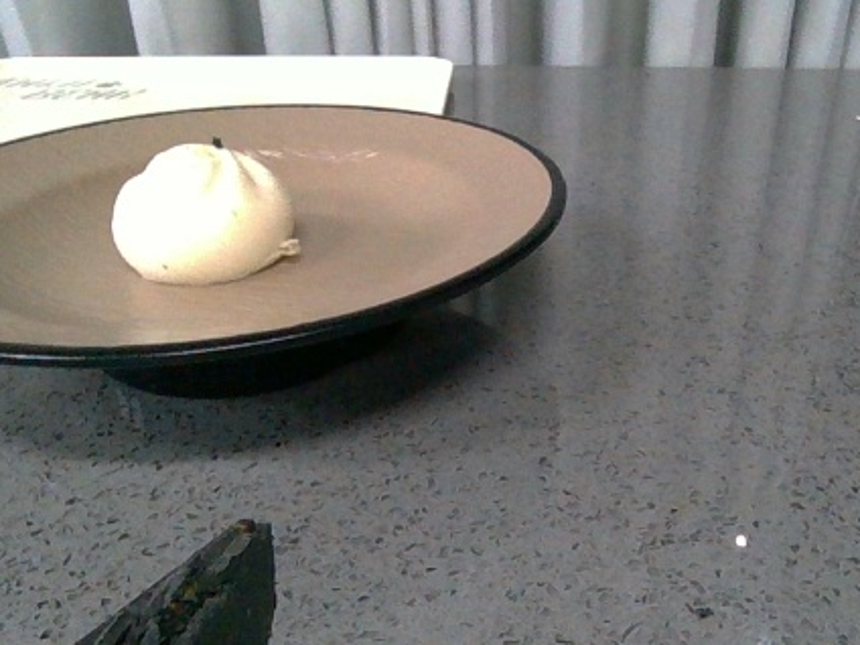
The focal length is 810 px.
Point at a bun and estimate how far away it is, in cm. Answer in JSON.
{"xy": [205, 213], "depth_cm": 24.8}
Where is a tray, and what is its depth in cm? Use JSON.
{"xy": [116, 90], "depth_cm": 59.1}
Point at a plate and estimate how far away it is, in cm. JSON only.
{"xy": [441, 195], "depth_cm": 31.5}
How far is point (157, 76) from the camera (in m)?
0.626
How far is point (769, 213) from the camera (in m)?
0.394
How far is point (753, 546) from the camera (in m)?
0.197
